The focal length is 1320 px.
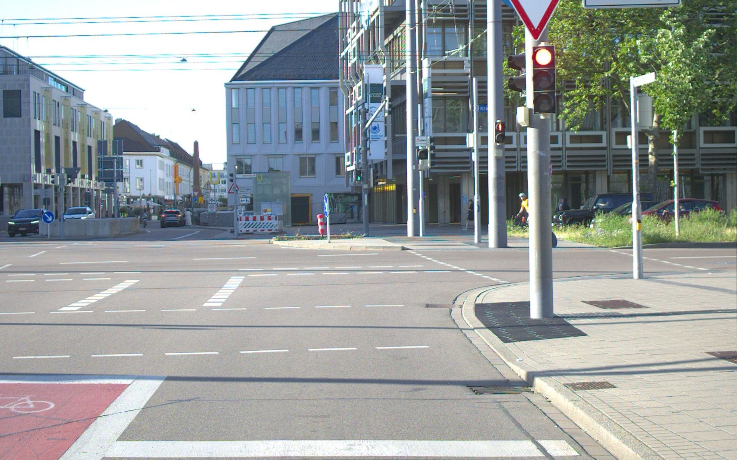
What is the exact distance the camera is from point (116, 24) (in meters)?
38.3

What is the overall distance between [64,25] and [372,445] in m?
31.9

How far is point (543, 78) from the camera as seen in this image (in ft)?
205

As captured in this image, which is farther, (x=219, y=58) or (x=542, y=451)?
(x=219, y=58)

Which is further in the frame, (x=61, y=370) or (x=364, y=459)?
(x=61, y=370)

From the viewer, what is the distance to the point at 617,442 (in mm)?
7951

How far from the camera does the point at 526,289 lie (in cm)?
2103

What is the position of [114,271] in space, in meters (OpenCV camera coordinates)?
(-5.20, 0.95, 27.16)

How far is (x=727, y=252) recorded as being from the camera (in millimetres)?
32426

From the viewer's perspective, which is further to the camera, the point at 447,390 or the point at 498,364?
the point at 498,364

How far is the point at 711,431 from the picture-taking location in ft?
26.2

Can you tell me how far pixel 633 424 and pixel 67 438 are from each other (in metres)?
3.57

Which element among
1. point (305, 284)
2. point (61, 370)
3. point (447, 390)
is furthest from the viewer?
point (305, 284)

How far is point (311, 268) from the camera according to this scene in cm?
2758

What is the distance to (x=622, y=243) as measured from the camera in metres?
34.5

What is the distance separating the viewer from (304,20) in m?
38.8

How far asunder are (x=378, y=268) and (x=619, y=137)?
1811 inches

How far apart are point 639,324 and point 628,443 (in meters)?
7.47

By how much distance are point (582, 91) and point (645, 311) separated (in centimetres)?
5619

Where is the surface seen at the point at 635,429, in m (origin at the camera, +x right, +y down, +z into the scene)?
(1.67, 1.26, 8.16)

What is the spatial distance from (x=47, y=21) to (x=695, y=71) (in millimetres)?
18256

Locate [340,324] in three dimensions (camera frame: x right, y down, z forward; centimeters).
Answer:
(-30, 116, 1557)

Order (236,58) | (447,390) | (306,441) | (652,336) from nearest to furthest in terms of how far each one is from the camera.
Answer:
(306,441) → (447,390) → (652,336) → (236,58)
